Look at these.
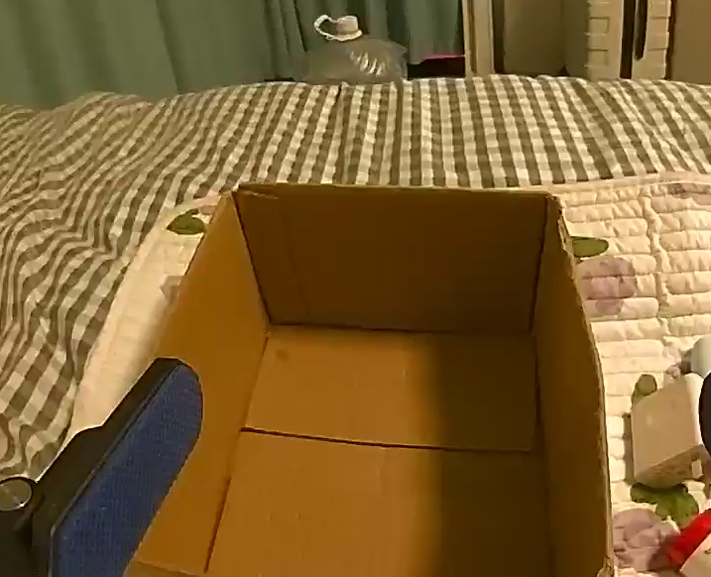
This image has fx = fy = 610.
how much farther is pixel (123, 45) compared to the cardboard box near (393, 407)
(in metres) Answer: 0.956 m.
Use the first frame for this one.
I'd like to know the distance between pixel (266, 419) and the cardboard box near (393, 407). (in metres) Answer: 0.076 m.
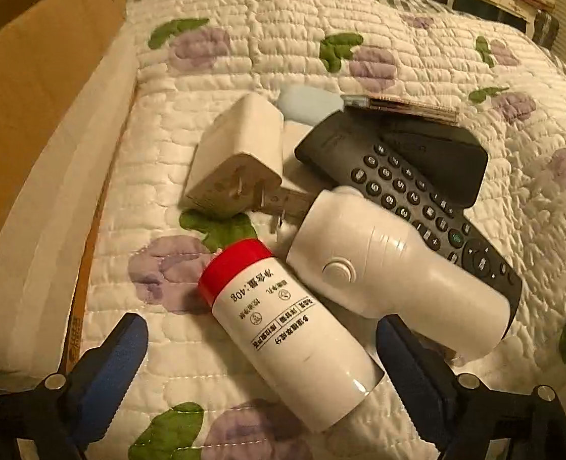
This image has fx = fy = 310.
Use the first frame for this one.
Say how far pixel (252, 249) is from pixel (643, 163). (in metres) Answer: 0.303 m.
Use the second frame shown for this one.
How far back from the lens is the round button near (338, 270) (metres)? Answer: 0.107 m.
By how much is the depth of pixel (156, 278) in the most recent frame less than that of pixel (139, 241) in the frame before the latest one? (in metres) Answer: 0.315 m.
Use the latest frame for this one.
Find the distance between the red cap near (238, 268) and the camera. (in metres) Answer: 0.115 m.
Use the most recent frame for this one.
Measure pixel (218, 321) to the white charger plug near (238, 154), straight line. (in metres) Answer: 0.068 m.
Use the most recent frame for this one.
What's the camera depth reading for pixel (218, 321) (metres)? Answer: 0.117 m.
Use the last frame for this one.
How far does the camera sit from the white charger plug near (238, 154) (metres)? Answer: 0.126 m.
